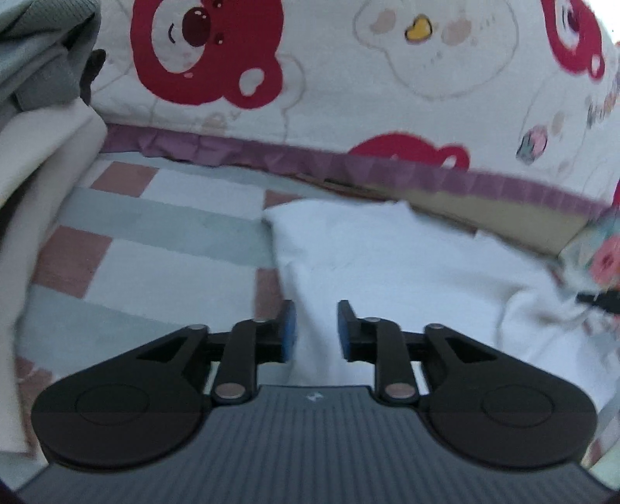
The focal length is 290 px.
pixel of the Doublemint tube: Can't see any Doublemint tube.
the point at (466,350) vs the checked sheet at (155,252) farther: The checked sheet at (155,252).
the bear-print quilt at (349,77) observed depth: 322 mm.
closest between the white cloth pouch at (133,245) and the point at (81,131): Not in this picture.
